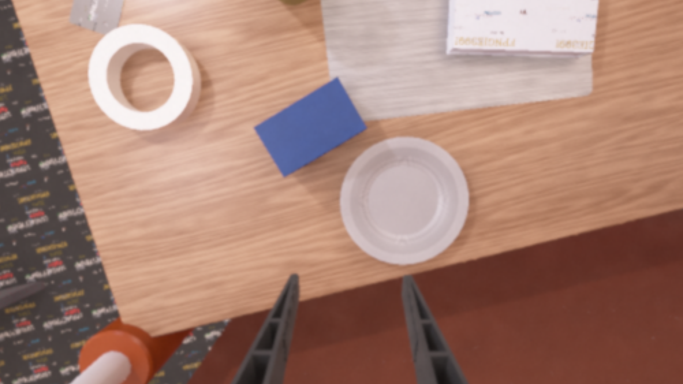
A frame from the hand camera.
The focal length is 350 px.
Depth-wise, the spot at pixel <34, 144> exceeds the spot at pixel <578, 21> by 91.3 cm.
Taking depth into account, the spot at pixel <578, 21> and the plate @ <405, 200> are 27.4 cm apart.
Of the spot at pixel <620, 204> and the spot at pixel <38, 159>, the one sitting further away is the spot at pixel <38, 159>.
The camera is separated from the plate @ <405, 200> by 42.1 cm.
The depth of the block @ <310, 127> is 36.7 cm.
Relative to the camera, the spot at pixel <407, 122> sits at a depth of 41.3 cm.
